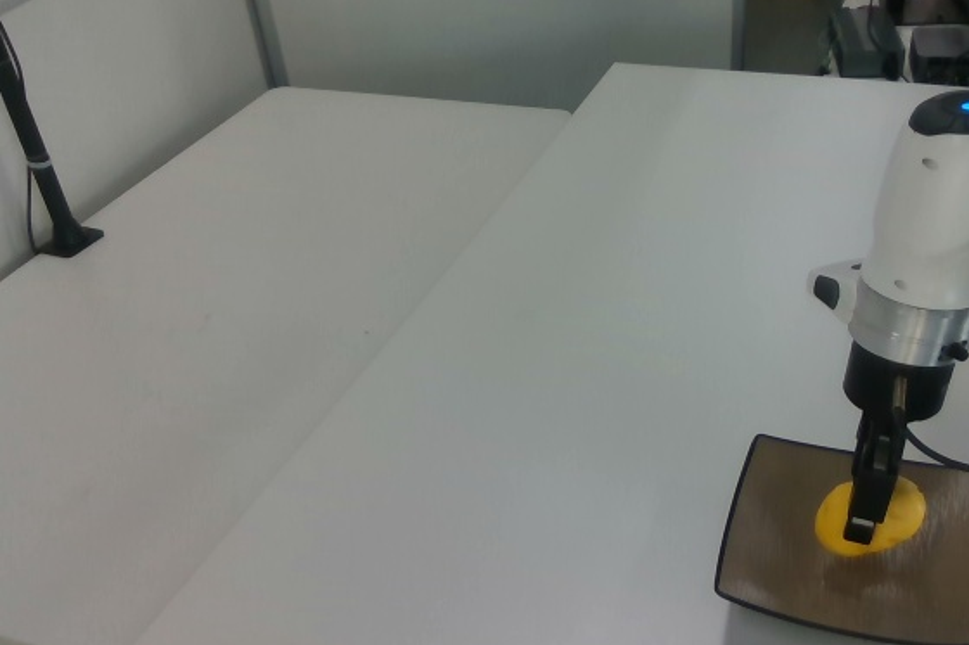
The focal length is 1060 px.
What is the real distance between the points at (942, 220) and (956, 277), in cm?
4.7
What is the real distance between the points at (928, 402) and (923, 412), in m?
0.009
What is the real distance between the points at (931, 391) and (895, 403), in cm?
2.7
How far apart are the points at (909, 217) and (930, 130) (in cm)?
5.7
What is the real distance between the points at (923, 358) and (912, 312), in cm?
3.9
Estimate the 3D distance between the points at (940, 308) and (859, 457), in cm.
15.0
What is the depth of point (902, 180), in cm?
69.8
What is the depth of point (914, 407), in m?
0.776
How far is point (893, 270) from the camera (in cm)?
72.8
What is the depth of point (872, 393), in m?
0.782
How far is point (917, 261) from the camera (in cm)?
71.2
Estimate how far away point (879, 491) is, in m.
0.786
